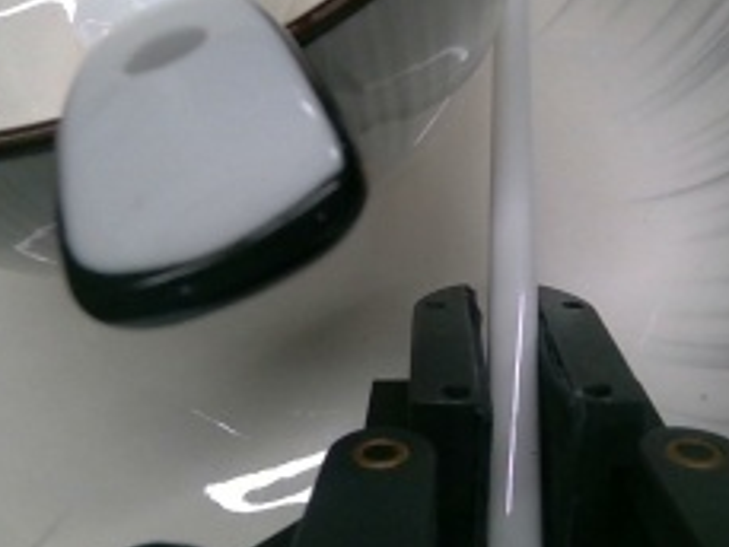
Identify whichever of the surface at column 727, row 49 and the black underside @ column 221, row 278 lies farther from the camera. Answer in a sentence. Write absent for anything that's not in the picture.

I'd go with the surface at column 727, row 49.

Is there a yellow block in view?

No.

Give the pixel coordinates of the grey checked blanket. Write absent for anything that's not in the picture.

absent

